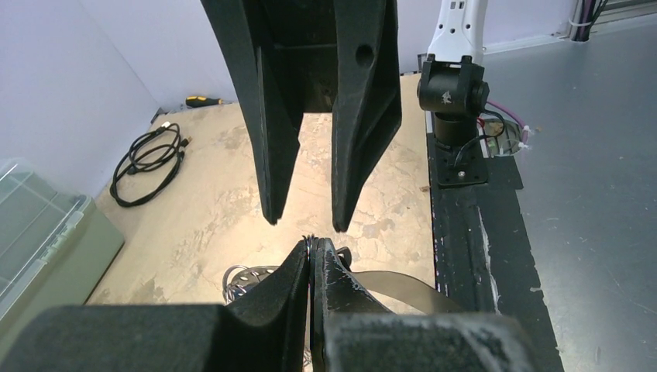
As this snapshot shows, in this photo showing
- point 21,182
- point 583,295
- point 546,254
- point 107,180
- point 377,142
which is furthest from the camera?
point 107,180

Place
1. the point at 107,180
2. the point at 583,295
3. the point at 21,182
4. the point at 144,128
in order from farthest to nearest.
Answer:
the point at 144,128 → the point at 107,180 → the point at 21,182 → the point at 583,295

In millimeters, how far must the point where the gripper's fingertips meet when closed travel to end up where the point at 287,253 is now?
358

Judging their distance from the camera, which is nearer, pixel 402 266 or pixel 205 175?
pixel 402 266

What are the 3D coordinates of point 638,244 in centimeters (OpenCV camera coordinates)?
(34.0, 6.2, 36.7)

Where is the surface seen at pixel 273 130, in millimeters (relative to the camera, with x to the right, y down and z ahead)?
(-29, -28, 160)

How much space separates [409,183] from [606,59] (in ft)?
1.394

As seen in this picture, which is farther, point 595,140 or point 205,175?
point 205,175

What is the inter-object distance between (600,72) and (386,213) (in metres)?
0.448

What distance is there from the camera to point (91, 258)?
0.534 meters

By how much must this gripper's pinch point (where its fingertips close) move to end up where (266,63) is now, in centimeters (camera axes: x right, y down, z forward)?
(-2.3, -8.2, 0.4)

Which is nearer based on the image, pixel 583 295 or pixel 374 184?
pixel 583 295

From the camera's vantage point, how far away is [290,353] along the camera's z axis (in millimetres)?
72

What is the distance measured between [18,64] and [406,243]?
78.6cm

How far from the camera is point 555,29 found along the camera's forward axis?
2.163 ft

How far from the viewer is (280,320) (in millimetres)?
64

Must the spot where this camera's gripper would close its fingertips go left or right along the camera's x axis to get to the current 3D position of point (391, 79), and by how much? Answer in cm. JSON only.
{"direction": "right", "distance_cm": 3.6}

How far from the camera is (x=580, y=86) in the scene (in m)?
0.552

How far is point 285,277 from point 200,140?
74.7 centimetres

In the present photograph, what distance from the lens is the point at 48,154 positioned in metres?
0.667

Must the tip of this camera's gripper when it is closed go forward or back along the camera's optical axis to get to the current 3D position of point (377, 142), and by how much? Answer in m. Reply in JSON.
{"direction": "forward", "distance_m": 0.030}

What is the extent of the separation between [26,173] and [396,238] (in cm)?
52.4

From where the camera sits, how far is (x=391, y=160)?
563 millimetres

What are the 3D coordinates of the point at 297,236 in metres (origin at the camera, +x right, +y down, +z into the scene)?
(-0.056, 0.073, 0.509)

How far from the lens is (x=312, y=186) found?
1.880ft

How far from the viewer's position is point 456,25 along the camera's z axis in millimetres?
412
